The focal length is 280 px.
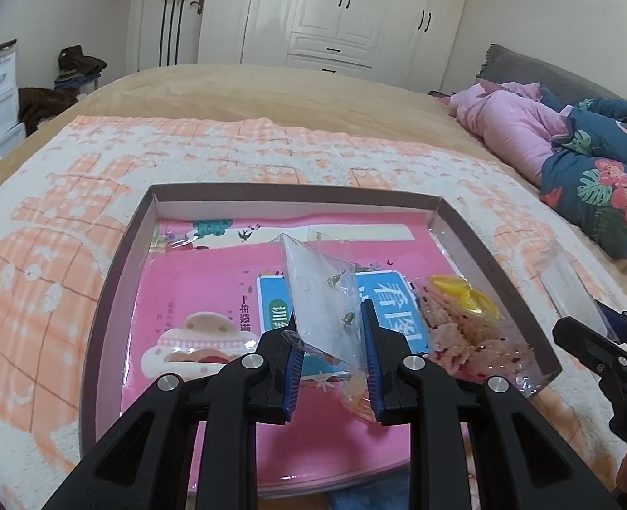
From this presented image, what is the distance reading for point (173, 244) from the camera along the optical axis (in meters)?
0.215

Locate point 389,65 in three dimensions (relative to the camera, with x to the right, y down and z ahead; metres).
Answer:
(0.682, -1.752, 2.090)

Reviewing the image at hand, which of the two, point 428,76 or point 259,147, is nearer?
point 259,147

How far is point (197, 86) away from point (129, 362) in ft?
2.647

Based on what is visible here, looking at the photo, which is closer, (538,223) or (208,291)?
(208,291)

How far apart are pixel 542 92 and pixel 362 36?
1646 mm

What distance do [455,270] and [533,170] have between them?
58.0 cm

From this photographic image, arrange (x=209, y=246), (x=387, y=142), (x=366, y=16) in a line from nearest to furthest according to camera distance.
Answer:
(x=209, y=246), (x=387, y=142), (x=366, y=16)

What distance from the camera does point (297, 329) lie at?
95 millimetres

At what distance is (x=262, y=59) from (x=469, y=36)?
1.940 m

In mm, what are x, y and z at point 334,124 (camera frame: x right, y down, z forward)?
(40, -265, 525)

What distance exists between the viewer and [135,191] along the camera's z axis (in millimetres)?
254

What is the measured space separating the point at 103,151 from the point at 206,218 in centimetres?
26.0

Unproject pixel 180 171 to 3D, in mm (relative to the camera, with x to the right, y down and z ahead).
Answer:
(-159, -97, 295)

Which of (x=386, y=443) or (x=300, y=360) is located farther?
(x=386, y=443)

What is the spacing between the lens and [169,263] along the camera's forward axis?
7.89 inches

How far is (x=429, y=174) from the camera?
40.7cm

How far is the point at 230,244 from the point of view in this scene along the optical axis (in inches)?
8.93

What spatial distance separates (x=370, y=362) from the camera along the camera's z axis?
8.5cm

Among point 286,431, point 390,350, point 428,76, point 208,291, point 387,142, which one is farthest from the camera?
point 428,76

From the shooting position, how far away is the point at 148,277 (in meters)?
0.186

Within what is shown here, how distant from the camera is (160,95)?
0.576 m

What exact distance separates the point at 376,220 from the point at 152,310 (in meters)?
0.222
